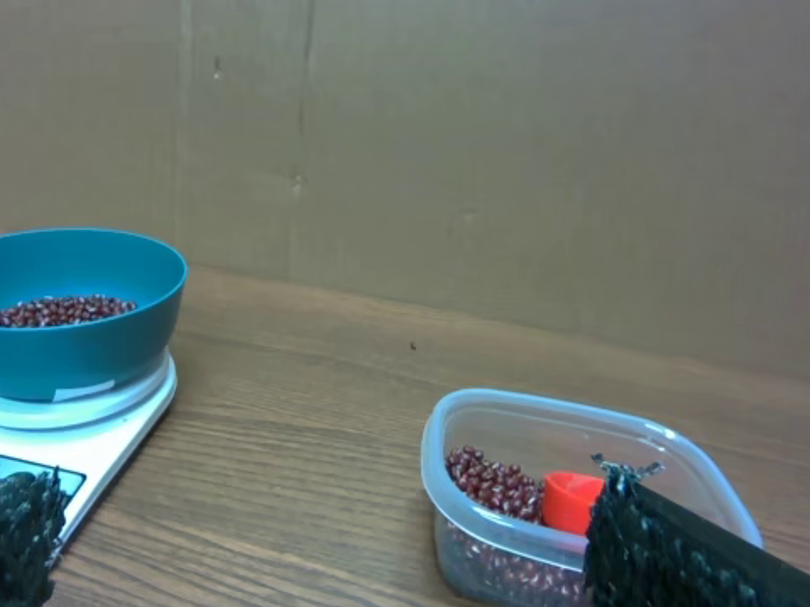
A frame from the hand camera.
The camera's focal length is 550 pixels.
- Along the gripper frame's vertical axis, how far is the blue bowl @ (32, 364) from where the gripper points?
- 8.8 centimeters down
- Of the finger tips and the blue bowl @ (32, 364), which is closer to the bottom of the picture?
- the finger tips
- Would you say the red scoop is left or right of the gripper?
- right
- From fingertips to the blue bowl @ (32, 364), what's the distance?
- 27.0 centimeters
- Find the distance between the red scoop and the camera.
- 29.5 centimeters
